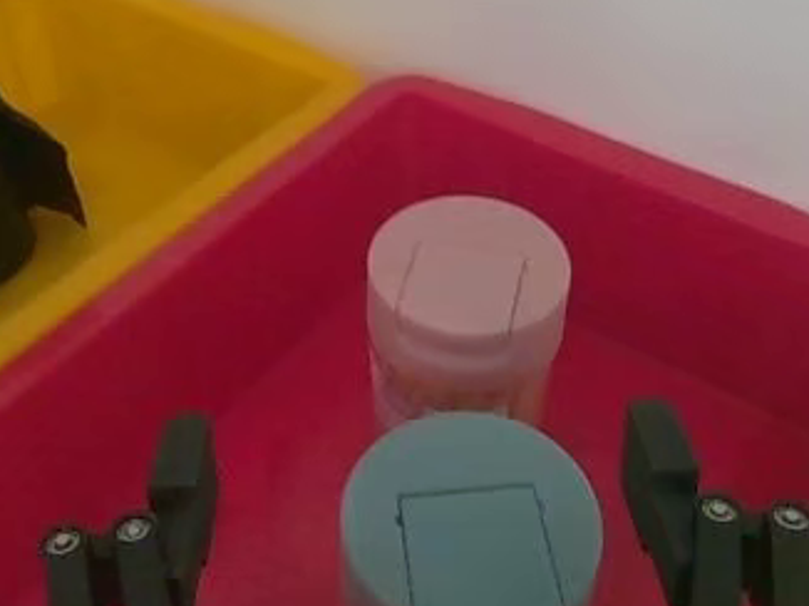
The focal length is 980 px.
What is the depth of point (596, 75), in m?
0.297
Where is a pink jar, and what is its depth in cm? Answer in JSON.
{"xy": [467, 301], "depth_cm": 22.6}
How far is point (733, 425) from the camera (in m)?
0.289
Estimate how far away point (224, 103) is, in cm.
35.8
